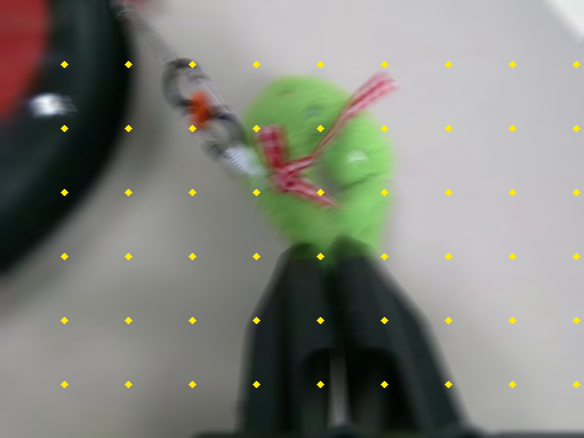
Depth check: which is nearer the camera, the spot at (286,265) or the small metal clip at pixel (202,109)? Should be the spot at (286,265).
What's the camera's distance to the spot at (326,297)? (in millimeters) 72 mm or so.
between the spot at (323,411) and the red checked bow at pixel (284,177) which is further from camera The red checked bow at pixel (284,177) lies farther out.
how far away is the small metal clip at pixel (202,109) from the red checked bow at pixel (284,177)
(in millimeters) I'd say 38 mm.
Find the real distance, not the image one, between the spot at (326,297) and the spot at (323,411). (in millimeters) It comes to 20 mm.
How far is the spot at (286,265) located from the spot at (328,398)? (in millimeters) Looks like 28 mm.
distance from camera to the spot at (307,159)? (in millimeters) 108 mm or so.
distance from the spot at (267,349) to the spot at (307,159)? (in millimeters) I'd say 61 mm.
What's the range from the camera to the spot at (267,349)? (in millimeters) Estimated at 64 mm.
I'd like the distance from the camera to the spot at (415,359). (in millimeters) I'd say 62 mm.
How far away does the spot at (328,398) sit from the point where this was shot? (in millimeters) It's roughly 65 mm from the lens.
